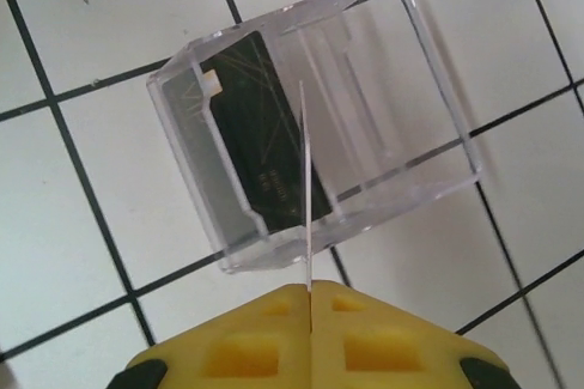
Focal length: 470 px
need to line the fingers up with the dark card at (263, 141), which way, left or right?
left
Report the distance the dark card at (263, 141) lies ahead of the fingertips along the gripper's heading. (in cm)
11.9 centimetres
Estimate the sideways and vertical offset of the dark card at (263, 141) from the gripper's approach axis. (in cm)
left 1.8 centimetres / down 2.4 centimetres
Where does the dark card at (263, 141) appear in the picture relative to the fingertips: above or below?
above
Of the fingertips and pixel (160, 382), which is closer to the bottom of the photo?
pixel (160, 382)
